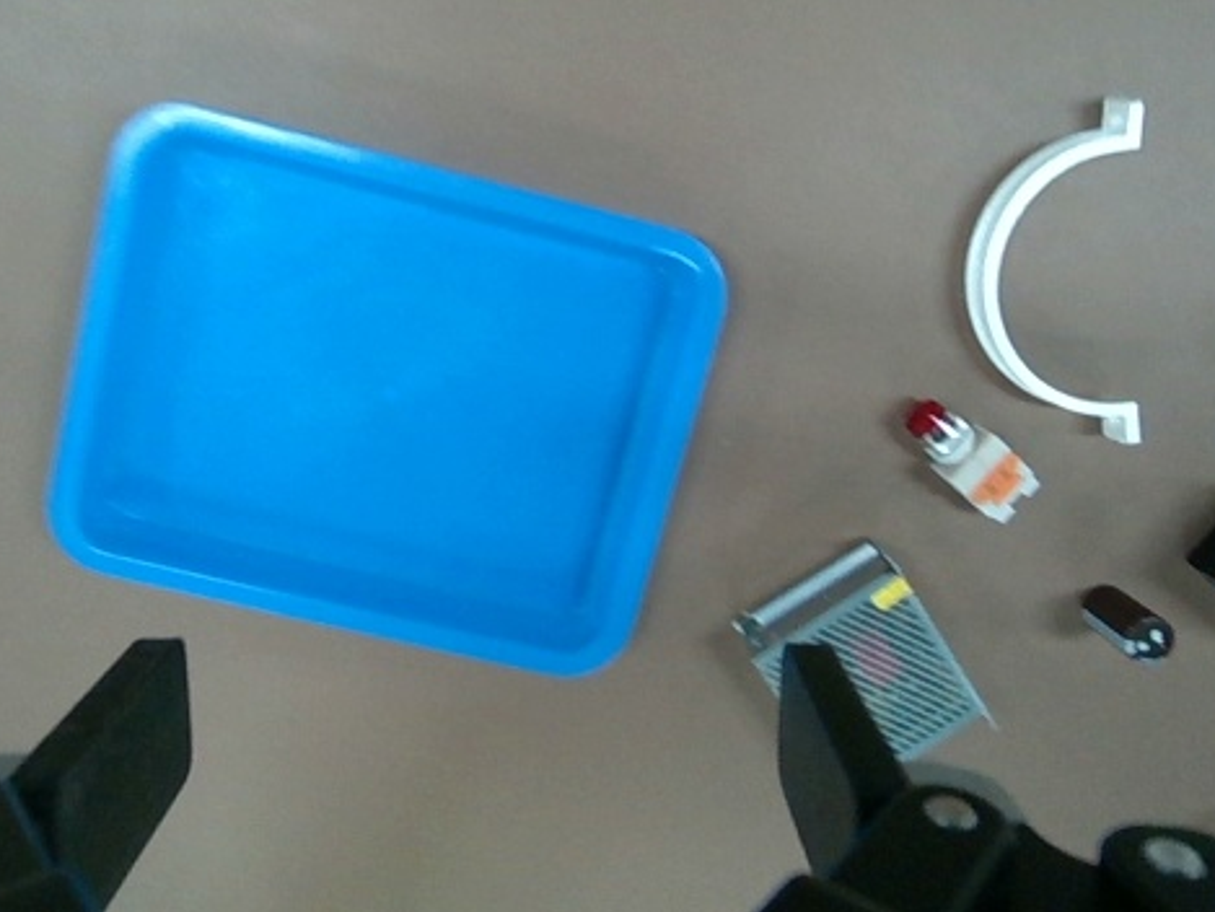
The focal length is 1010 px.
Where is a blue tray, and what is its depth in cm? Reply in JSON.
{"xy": [387, 392], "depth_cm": 57.8}
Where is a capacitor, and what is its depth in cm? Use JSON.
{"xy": [1117, 617], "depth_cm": 59.4}
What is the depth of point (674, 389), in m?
0.558
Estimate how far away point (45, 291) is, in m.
0.559
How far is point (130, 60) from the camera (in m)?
0.542
